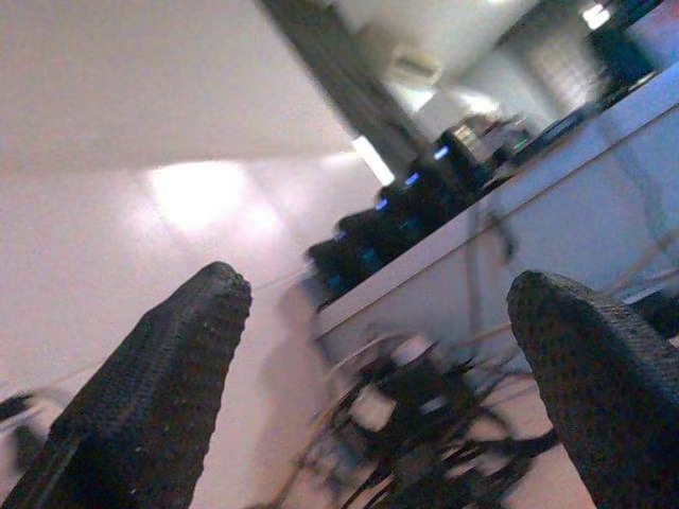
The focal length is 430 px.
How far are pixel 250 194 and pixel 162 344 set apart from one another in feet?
2.806

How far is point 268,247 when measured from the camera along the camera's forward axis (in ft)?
2.742

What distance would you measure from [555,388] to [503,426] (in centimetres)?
45.9

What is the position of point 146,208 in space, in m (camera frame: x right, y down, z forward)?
(-0.333, -0.081, 0.720)

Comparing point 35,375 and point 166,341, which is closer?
point 166,341

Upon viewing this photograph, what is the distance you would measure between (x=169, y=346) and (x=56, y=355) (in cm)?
54.7

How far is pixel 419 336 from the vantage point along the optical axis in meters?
0.628

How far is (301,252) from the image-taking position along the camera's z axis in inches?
34.95

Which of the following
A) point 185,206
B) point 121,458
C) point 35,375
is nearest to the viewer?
point 121,458

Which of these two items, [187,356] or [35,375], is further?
[35,375]

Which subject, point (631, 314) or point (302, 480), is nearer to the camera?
point (631, 314)

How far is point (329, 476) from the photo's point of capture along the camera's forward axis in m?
0.629

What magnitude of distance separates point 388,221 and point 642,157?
14.54 inches

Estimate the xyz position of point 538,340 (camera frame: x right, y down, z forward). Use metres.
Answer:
(0.040, 0.017, 0.088)

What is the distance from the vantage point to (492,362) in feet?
2.012

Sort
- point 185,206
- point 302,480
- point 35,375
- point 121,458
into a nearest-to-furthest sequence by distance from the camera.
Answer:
point 121,458
point 35,375
point 302,480
point 185,206

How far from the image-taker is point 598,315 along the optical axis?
0.241 feet

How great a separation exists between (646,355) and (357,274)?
2.317 ft

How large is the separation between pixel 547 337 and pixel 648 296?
515 millimetres

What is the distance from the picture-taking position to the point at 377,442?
584 millimetres

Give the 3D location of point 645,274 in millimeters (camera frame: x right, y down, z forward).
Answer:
(348, 20, 493)

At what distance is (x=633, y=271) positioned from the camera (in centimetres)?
49.9

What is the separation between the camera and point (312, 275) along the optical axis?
875mm
